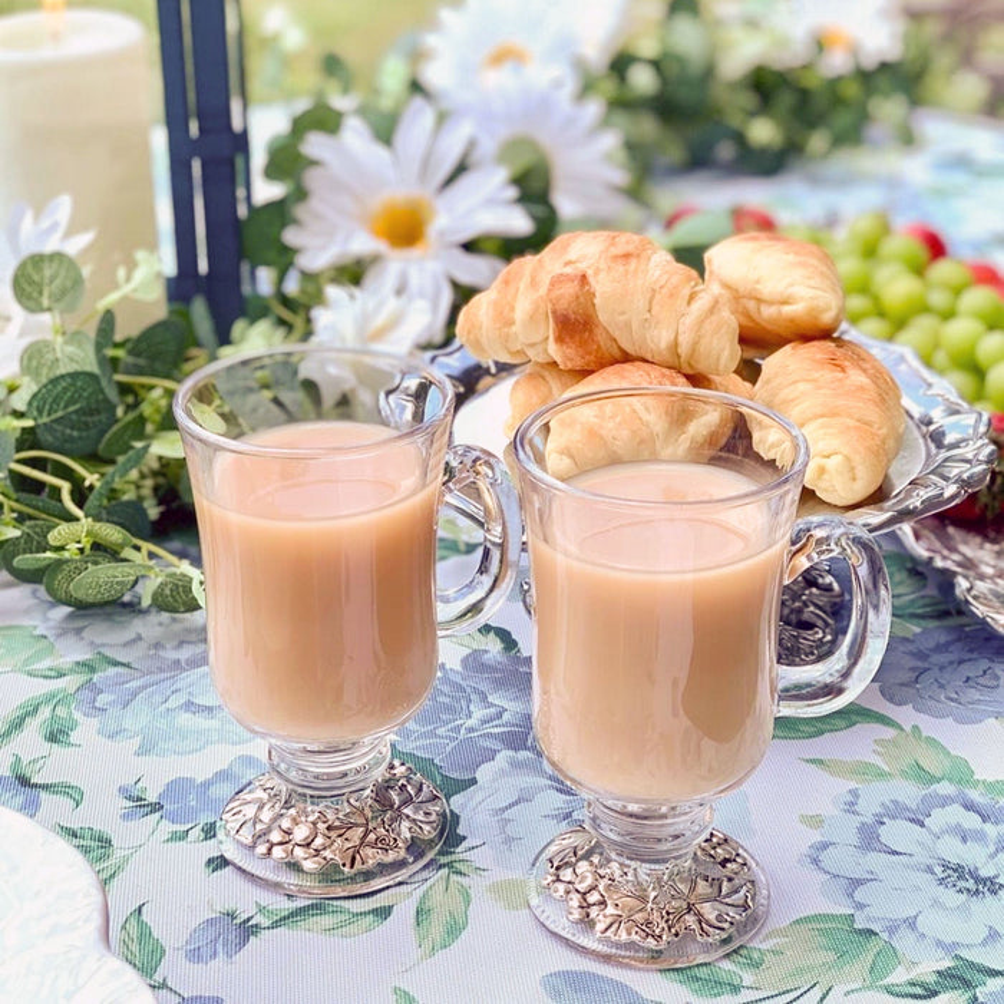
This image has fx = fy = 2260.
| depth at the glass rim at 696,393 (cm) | 68.3 |
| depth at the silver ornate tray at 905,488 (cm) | 75.6 |
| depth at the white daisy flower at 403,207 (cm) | 103.1 |
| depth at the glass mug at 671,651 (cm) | 64.8 |
